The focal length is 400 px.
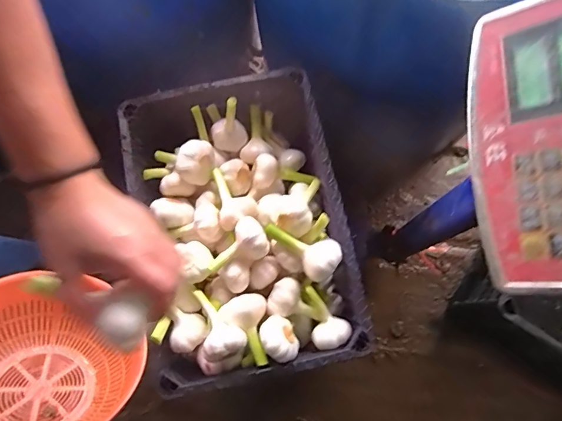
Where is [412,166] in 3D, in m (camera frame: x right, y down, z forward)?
(0.302, -0.101, 0.925)

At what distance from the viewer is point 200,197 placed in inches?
24.62

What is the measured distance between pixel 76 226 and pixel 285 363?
33.8cm

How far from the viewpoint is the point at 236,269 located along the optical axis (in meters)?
0.552

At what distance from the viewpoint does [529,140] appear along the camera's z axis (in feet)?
1.005

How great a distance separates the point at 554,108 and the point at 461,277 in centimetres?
63.0

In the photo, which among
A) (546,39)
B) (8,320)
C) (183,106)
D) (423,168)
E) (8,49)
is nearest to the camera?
(8,49)

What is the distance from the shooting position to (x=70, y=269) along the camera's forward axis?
0.981 feet

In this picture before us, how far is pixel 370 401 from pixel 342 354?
14.26 inches

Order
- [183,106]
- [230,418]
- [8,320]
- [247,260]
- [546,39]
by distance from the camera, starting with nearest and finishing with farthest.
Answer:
[546,39]
[8,320]
[247,260]
[183,106]
[230,418]

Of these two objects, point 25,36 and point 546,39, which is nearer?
point 25,36

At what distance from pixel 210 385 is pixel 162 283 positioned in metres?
0.278

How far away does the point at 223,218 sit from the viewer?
1.901 ft

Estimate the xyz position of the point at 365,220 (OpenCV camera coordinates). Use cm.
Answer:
(19.2, 2.2, 91.7)

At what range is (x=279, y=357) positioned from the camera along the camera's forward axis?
1.720 ft

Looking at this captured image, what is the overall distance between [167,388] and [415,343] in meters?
0.523

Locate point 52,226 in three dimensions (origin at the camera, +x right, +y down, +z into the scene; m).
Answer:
(-0.166, 0.012, 0.295)

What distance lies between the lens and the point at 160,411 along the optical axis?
0.826 metres

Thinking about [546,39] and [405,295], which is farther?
[405,295]

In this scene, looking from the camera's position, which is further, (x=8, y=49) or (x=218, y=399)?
(x=218, y=399)

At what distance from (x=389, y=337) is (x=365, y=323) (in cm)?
34.6

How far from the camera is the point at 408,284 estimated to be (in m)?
0.864

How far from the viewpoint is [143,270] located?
1.004ft
